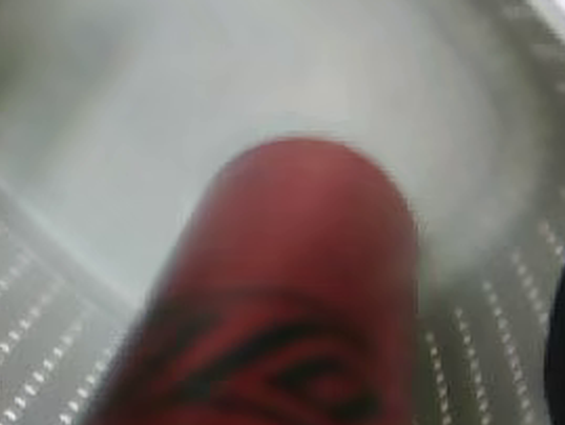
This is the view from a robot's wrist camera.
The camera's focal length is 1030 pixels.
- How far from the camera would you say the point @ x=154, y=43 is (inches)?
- 12.5 inches
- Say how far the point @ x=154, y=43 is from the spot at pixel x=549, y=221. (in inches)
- 5.2 inches
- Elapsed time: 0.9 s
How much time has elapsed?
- The elapsed time is 0.9 s.
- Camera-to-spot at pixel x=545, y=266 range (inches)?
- 12.1 inches
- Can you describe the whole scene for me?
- A red, rounded object with dark markings rises from the bottom of the view. Behind it is a blurry pale, whitish area, with a greyish surface dotted with rows of light marks around it. The whole picture is soft and out of focus.
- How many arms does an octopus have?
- Eight arms
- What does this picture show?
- It shows a blurry close-up of a red object with a rounded end and black markings in front of a pale area and a grey surface with rows of light dots.
